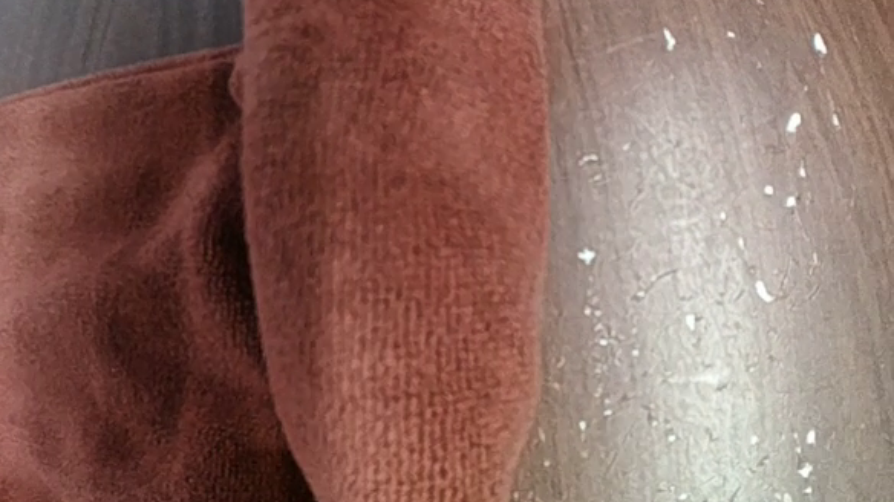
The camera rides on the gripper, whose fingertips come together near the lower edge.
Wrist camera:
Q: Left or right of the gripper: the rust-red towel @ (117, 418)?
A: left
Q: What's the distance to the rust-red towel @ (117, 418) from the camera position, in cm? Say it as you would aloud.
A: ten centimetres
